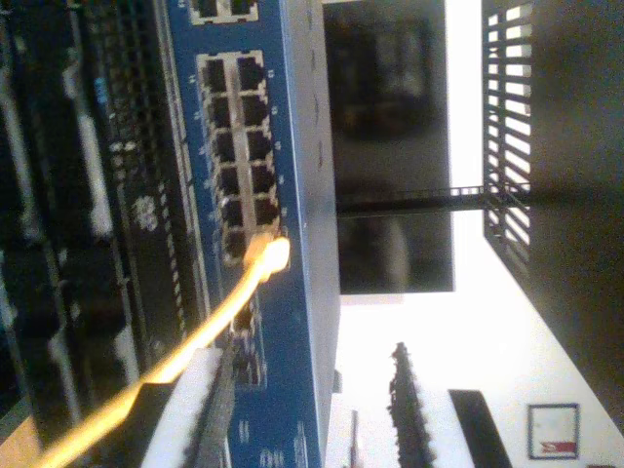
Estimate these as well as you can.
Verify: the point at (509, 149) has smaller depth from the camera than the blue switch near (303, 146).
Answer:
No
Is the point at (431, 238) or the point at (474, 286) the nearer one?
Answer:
point at (431, 238)
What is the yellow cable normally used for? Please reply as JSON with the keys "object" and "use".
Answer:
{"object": "yellow cable", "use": "connecting devices to a network"}
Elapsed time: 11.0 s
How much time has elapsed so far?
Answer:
11.0 seconds
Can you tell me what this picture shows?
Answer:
A gripper's jaws are near a blue network device with rows of ports, one of which has a yellow cable plugged into it.
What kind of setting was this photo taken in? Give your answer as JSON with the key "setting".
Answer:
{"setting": "an equipment rack holding network hardware"}
